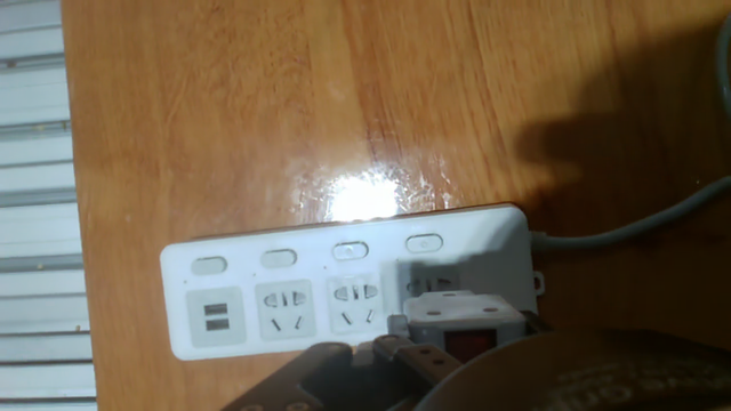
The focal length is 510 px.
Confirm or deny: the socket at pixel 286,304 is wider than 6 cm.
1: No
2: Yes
1
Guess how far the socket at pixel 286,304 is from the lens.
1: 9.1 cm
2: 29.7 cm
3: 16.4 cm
2
